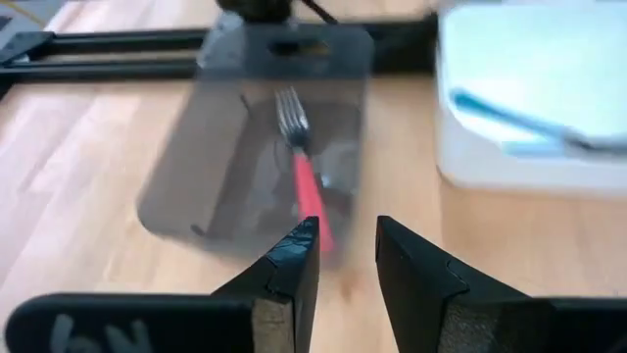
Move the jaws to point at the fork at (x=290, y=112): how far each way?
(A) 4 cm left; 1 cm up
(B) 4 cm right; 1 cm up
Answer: A
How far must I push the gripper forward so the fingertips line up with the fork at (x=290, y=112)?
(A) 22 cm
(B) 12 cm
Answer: A
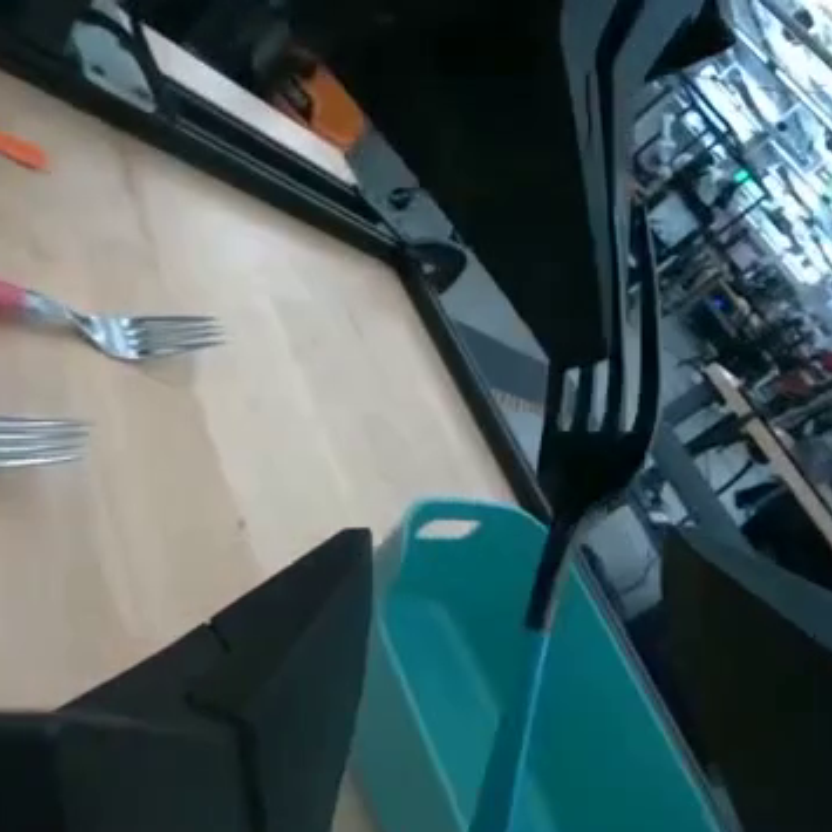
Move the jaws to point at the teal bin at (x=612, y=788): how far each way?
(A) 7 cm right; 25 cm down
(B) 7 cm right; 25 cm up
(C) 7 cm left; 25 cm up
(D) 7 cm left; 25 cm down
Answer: A
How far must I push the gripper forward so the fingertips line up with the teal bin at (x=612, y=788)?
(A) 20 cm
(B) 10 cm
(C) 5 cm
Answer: A
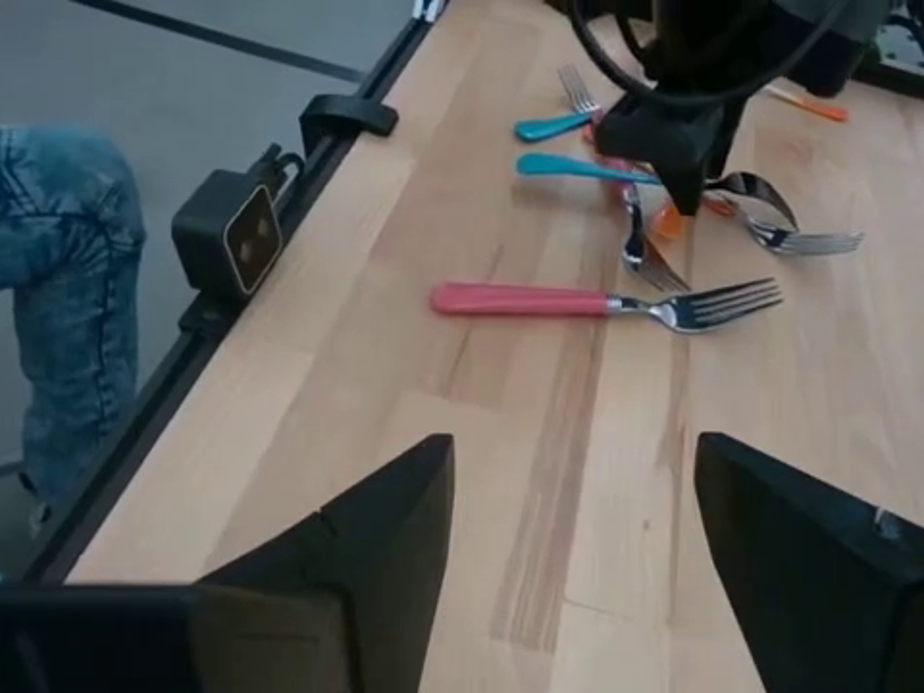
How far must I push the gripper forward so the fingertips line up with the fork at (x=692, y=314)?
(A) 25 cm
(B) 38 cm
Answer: A
